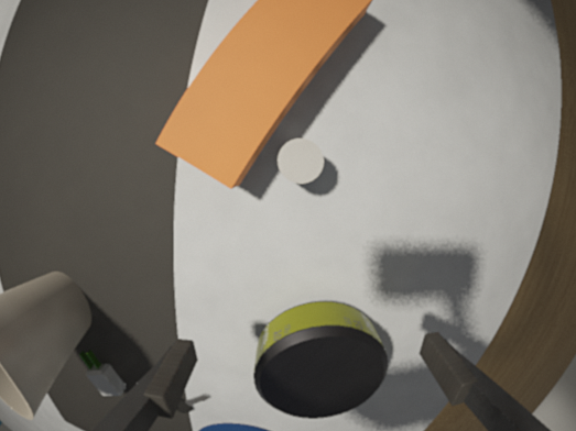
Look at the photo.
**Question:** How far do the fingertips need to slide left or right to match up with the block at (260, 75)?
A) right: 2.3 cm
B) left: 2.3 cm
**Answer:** B

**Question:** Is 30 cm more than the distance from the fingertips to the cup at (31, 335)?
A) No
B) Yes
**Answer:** B

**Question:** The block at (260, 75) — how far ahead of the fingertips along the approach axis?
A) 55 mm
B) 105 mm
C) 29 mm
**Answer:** C

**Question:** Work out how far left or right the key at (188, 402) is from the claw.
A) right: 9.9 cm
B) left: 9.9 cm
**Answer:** B

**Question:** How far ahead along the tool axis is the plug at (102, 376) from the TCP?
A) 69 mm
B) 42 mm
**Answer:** B

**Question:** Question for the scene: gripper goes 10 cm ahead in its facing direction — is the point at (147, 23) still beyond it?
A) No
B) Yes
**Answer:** A

